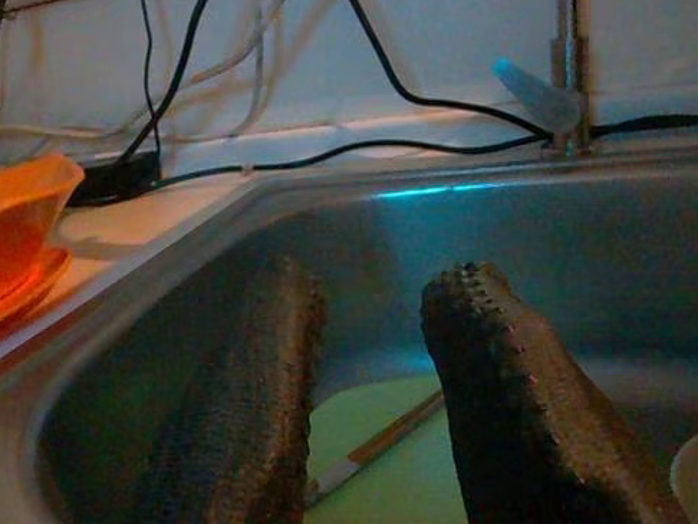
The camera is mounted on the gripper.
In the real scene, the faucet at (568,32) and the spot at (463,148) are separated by 0.124 m, point to point.
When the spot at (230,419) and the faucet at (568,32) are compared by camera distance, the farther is the faucet at (568,32).
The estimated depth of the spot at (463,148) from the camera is 0.497 m.
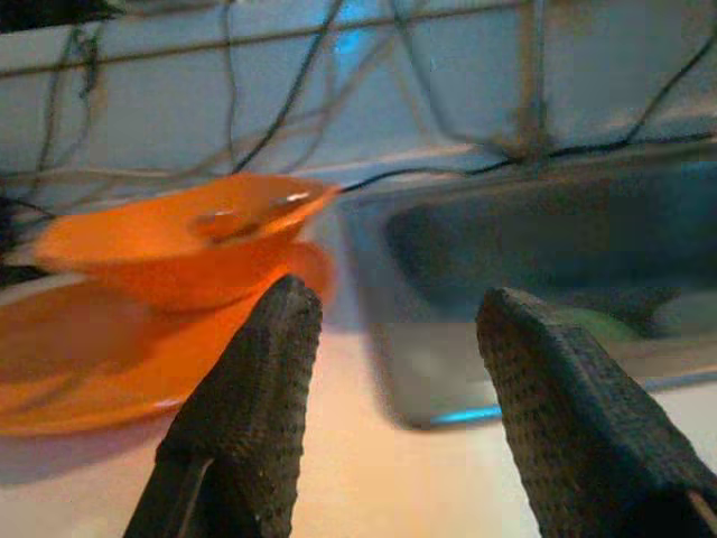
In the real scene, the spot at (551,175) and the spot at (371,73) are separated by 0.256 m, point to point.
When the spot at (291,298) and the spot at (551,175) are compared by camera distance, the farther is the spot at (551,175).
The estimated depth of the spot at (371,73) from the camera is 0.556 m.
